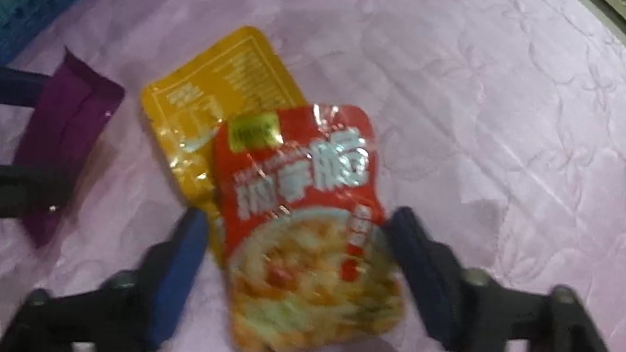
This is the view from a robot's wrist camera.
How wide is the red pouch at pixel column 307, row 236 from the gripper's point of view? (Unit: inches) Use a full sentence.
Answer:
The true width of the red pouch at pixel column 307, row 236 is 2.3 inches.
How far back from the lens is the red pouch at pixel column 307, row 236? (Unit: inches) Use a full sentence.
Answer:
The camera's distance to the red pouch at pixel column 307, row 236 comes out to 4.0 inches.
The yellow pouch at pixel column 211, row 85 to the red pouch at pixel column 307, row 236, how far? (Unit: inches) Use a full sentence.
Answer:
The distance from the yellow pouch at pixel column 211, row 85 to the red pouch at pixel column 307, row 236 is 2.9 inches.
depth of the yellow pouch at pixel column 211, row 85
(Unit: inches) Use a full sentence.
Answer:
The image puts the yellow pouch at pixel column 211, row 85 at a depth of 5.3 inches.
